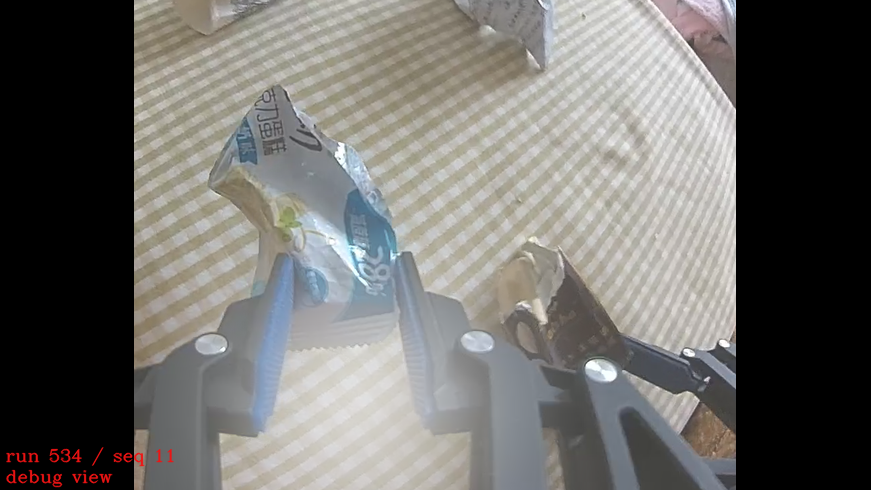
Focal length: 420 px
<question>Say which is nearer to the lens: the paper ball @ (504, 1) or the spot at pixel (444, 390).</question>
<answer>The spot at pixel (444, 390).</answer>
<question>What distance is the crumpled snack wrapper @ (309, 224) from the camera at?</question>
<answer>121mm.</answer>
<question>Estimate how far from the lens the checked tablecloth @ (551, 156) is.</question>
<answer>239mm.</answer>
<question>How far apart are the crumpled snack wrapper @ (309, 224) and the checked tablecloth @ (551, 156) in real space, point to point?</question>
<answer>167mm.</answer>
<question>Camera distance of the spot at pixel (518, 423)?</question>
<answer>66mm.</answer>
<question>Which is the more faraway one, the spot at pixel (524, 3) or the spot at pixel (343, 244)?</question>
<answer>The spot at pixel (524, 3).</answer>
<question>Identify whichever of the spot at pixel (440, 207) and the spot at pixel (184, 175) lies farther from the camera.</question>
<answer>The spot at pixel (440, 207).</answer>
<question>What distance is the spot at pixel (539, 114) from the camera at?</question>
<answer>246mm.</answer>
